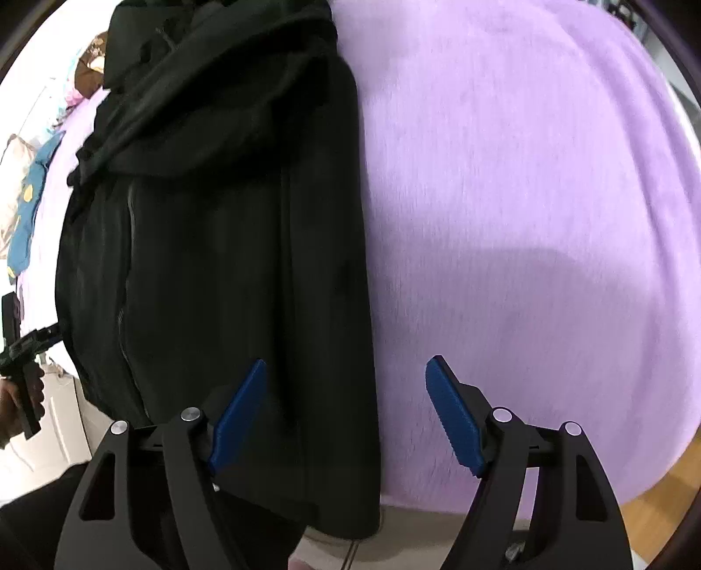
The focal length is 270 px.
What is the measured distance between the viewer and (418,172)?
13.6 cm

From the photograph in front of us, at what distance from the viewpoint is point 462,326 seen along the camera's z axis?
0.13 metres

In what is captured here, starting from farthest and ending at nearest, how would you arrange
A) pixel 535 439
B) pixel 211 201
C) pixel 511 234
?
pixel 211 201 > pixel 511 234 > pixel 535 439

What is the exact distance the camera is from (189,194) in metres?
0.18

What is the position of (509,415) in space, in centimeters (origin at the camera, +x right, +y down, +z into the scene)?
(5.1, 3.7, 6.8)

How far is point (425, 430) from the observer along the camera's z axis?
0.13m

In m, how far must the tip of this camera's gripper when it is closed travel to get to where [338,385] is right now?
0.01

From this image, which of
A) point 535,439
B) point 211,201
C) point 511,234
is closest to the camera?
point 535,439

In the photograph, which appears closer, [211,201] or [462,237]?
[462,237]

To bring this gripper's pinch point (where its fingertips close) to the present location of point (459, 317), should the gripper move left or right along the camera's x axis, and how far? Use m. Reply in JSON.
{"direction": "right", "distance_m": 0.056}

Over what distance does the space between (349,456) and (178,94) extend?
34.5 centimetres

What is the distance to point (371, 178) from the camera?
0.486ft

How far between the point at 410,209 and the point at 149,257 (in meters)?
0.22

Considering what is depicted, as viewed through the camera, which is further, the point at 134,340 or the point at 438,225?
the point at 134,340

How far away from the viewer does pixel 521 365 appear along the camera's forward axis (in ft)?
0.38

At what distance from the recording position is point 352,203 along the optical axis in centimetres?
14.1

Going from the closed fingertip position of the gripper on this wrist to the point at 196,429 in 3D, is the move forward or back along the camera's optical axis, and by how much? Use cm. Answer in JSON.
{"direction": "back", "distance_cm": 6.6}

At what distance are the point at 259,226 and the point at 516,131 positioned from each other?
16.4 centimetres

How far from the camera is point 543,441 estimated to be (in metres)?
0.06

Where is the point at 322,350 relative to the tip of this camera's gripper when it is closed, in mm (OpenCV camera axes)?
(-14, -8, 10)

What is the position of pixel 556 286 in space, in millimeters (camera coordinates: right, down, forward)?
(105, -5, 107)

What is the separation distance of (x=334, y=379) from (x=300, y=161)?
0.423 ft

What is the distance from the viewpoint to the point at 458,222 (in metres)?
0.13

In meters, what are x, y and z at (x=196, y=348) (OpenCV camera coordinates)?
(-0.108, 0.038, 0.170)

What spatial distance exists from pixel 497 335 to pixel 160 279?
0.24 meters

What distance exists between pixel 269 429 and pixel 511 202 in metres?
0.19

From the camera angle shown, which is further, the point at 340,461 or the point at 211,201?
the point at 211,201
